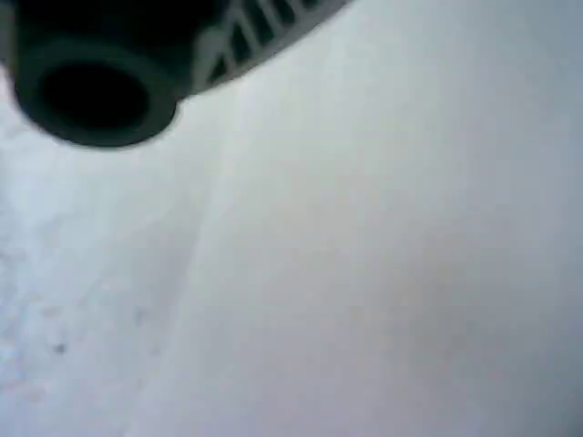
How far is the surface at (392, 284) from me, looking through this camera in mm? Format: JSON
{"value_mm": 199}

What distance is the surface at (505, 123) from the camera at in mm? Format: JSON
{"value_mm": 204}

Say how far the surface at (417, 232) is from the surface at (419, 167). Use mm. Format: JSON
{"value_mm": 32}

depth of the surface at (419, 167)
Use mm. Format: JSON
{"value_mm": 201}

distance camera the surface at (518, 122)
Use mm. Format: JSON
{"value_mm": 204}

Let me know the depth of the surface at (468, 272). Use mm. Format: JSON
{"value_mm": 201}

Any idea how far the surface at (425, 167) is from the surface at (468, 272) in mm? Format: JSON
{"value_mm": 56}

